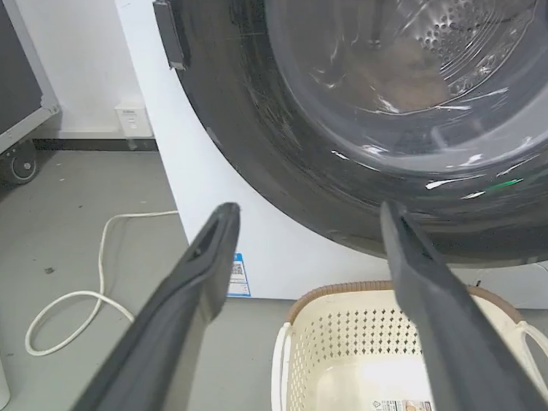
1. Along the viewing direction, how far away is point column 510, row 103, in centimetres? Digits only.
36.2
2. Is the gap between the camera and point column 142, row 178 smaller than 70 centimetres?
No
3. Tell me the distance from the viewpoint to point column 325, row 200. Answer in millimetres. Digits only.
423
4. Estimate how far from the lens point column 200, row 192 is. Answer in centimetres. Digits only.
49.8
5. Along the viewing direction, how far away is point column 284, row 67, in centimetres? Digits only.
38.4
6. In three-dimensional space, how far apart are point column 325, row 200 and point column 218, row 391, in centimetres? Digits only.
34.0
